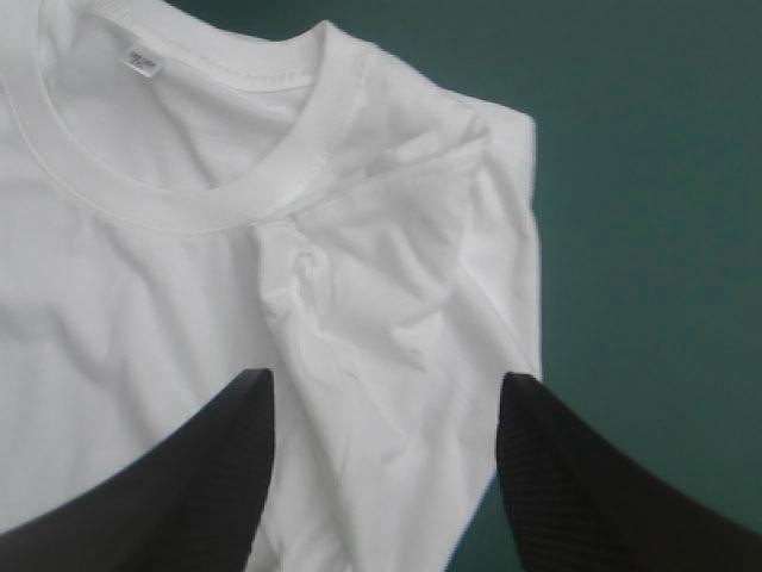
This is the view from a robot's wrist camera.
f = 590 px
Prompt: If I wanted my jaws lined up with the tucked-in sleeve at [393, 227], how far would I slide sideways? Answer in cm.
Response: 0.5 right

Prompt: Quick one: fingertip distance to the collar at [238, 191]? Answer in cm. Number only.
Response: 18.9

Prompt: In the approach direction, what's the distance between the fingertips and the tucked-in sleeve at [393, 227]? Answer in cm. Number only.
Response: 17.2

